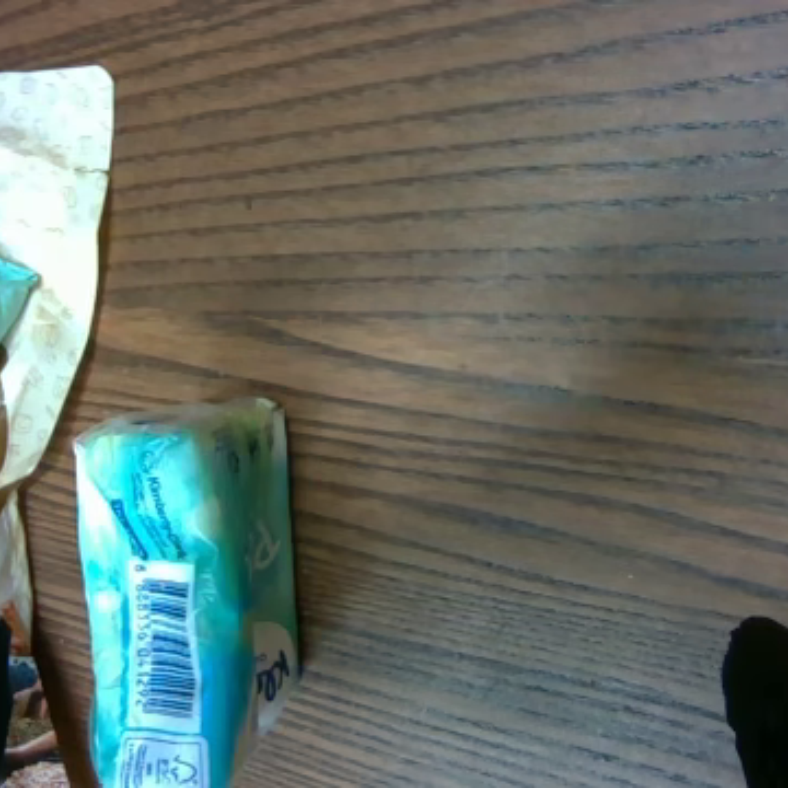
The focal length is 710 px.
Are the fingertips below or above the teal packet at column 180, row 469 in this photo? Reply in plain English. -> In the photo, the fingertips are below the teal packet at column 180, row 469.
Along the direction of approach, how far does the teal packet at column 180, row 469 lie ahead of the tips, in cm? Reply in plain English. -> The forward offset of the teal packet at column 180, row 469 from the gripper's fingertips along the gripper's pointing direction is 4.0 cm.
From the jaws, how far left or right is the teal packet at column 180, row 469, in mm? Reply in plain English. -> In the left-right direction, the teal packet at column 180, row 469 is displaced from the claw by 38 mm to the left.
